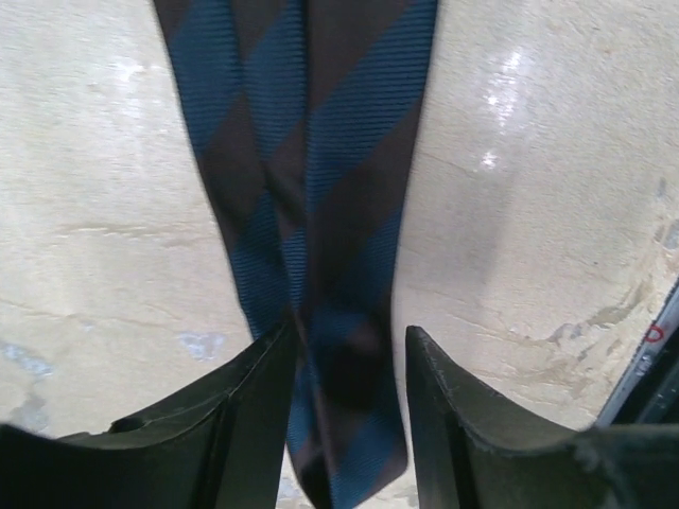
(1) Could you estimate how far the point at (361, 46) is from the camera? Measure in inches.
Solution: approximately 4.7 in
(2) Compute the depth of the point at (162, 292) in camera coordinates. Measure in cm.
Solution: approximately 16.9 cm
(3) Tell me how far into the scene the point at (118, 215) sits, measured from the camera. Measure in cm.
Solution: approximately 15.2 cm
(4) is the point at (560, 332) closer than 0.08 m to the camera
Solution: no
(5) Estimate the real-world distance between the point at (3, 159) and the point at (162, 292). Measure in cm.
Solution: approximately 6.1 cm
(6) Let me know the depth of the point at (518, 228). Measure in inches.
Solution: approximately 6.0 in
